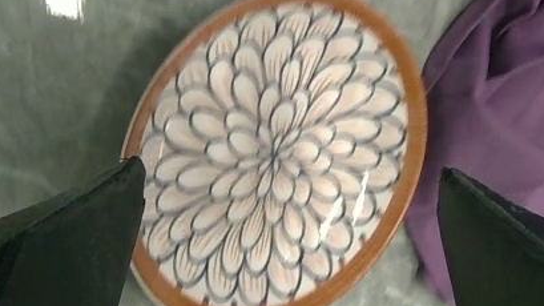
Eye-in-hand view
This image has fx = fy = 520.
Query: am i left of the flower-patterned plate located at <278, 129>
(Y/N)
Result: N
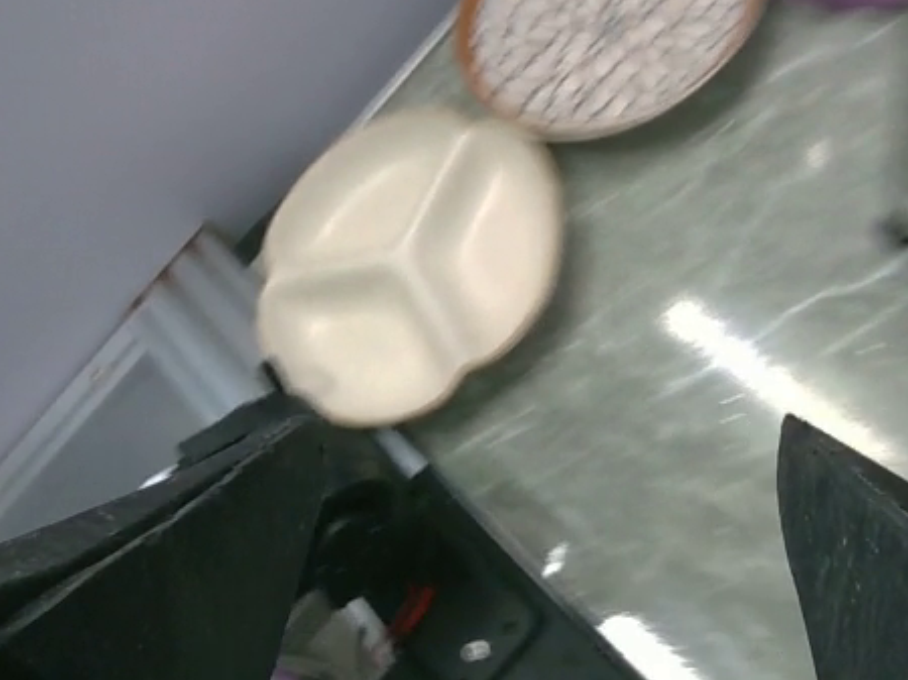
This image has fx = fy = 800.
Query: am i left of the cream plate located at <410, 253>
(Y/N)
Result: N
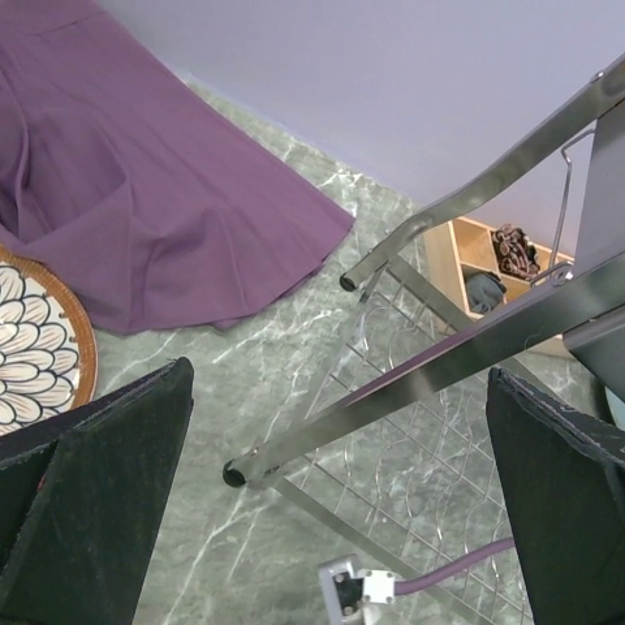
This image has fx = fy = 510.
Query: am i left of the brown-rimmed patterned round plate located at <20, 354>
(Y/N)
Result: N
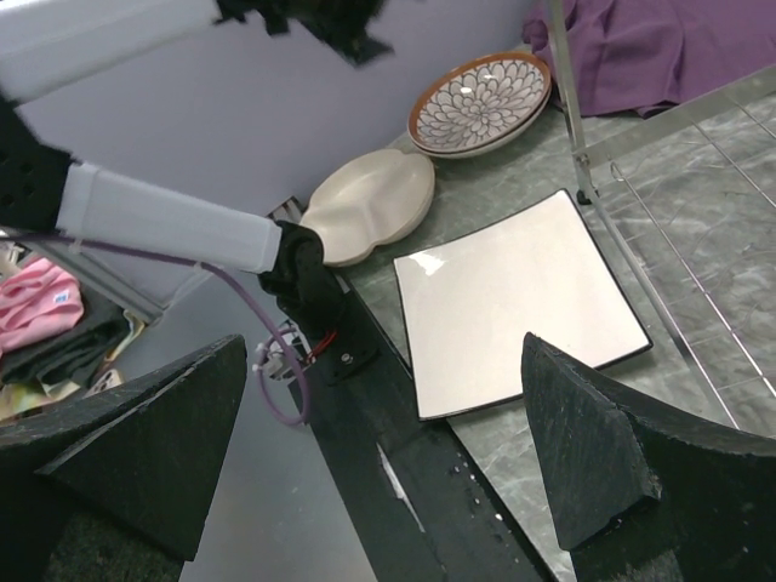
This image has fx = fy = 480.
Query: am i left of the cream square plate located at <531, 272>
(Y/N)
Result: Y
